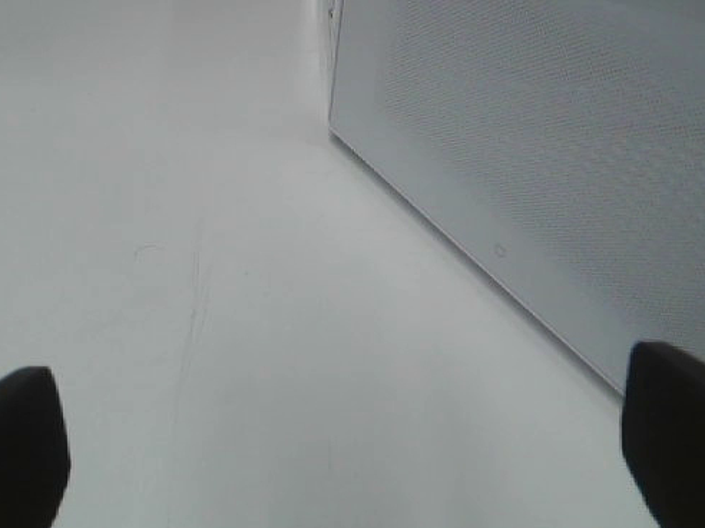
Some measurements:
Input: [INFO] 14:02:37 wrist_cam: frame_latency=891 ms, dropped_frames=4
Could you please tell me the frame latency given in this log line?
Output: 891 ms
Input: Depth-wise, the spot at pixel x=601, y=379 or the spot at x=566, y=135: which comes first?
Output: The spot at x=566, y=135
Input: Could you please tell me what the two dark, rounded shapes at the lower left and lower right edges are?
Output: Probably the gripper's fingers
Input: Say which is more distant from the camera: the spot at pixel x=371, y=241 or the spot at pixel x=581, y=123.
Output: The spot at pixel x=371, y=241
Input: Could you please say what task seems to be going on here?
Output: No clear task can be made out, as the gripper is open with nothing between its fingers.
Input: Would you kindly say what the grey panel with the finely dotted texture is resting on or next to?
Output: It is next to a smooth, pale surface with a few faint scratches.
